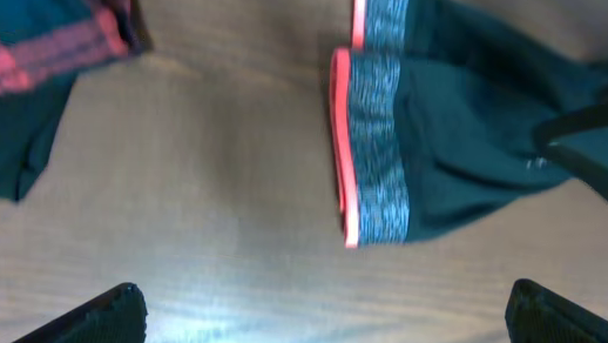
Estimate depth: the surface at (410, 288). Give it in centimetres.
30.0 cm.
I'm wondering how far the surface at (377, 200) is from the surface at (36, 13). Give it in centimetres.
roughly 24.3 cm
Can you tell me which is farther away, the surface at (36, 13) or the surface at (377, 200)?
Looks like the surface at (377, 200).
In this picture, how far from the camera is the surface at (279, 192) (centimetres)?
29.7 cm.
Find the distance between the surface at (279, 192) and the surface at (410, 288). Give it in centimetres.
12.8 cm or so.
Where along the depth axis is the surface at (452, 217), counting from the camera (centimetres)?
It's about 30.3 cm away.
